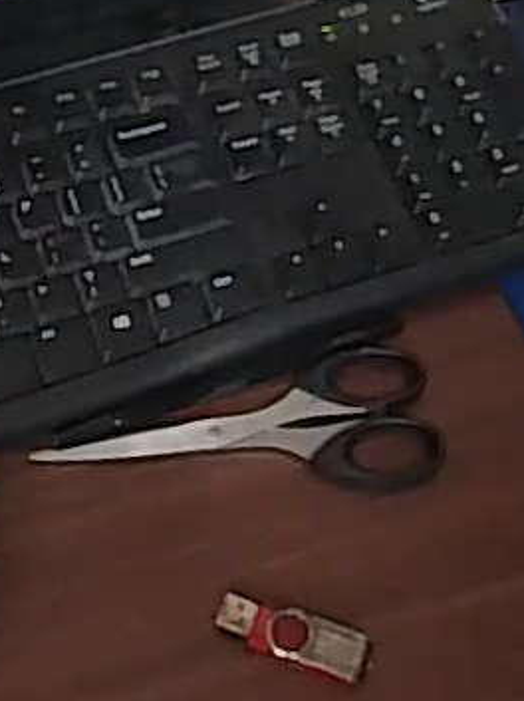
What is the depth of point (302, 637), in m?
0.41
